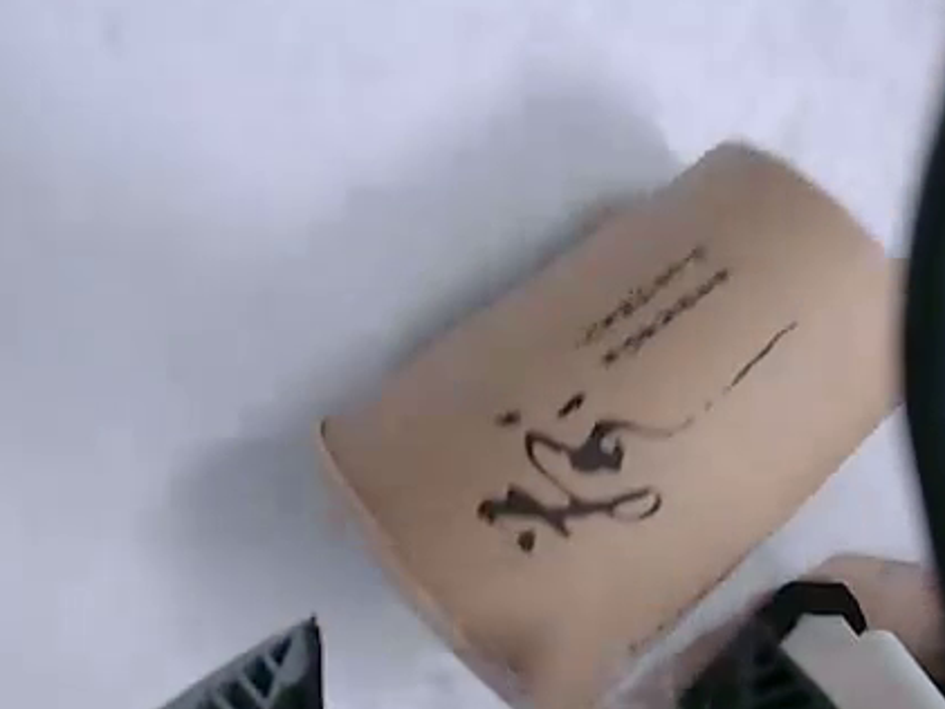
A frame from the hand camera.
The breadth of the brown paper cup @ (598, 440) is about 56 mm.
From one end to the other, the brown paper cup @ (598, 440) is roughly 86 mm.
